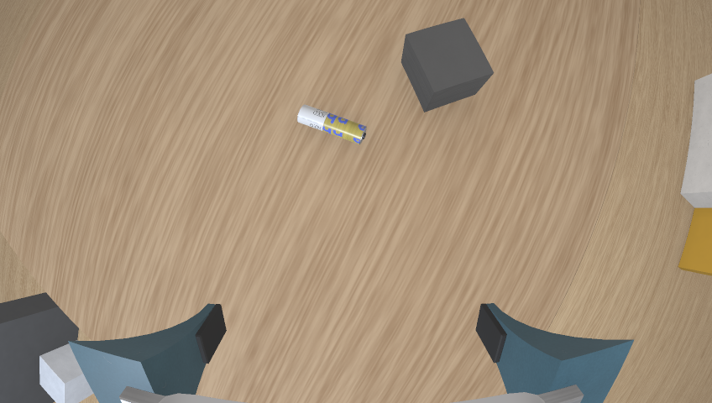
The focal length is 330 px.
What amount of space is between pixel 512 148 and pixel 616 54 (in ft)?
0.559

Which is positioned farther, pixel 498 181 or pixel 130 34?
pixel 130 34

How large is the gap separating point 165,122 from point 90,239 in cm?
15.0

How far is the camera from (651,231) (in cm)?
103.5

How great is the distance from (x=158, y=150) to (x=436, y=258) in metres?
0.251

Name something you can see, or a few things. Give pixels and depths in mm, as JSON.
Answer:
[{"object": "block", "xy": [444, 64], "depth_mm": 194}, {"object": "battery", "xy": [332, 124], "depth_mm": 229}]

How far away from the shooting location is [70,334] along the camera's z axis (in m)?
1.123

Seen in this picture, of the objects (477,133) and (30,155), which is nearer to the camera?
(477,133)

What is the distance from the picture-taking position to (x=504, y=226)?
234mm

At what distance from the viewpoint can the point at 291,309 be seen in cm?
24.2

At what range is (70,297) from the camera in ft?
0.847

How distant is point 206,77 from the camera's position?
251 mm

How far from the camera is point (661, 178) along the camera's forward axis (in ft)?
3.394

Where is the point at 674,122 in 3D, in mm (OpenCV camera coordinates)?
(1563, -385, 1030)

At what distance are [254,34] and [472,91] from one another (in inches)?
7.32

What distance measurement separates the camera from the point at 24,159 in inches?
10.55

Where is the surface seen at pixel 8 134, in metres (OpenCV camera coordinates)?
(-0.500, -0.096, 0.273)
